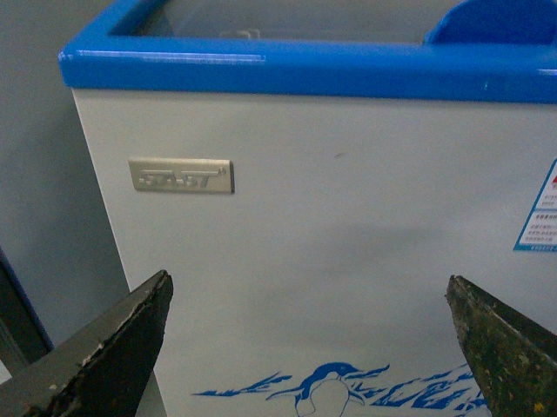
Input: State the lateral offset of the penguin decal @ (326, 395) with respect to the gripper tips. In mm, please. Positive means right.
Output: 42
Input: Robot, how far up or down in your own frame do you need to shift to line up with the penguin decal @ (326, 395)? In mm, please. Count up as positive.
Output: -278
Input: How far does the TCP still need to travel forward to reach the level of the penguin decal @ (326, 395)? In mm, please.
Output: 140
